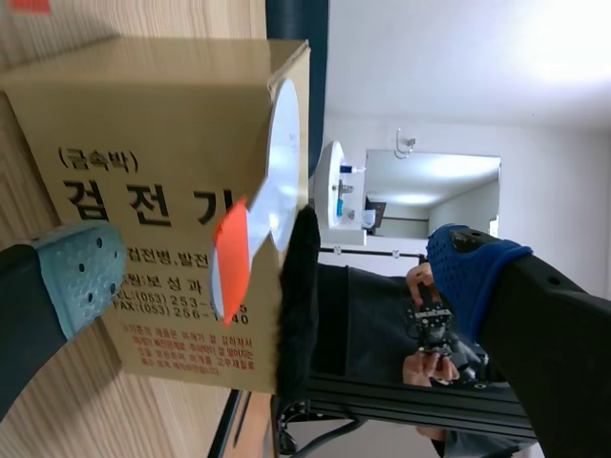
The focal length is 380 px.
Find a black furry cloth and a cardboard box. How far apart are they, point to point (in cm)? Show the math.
Black furry cloth: at (298, 320), depth: about 17.9 cm
Cardboard box: at (147, 129), depth: about 13.3 cm
Gap in the image plane: about 9.6 cm
Depth gap = 17.9 - 13.3 = 4.6 cm
Distance = sqrt(gap in the image plane^2 + depth gap^2) = sqrt(9.6^2 + 4.6^2) = 10.6 cm
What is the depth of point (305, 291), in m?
0.182
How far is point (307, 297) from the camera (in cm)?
18.4
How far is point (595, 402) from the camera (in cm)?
6.2
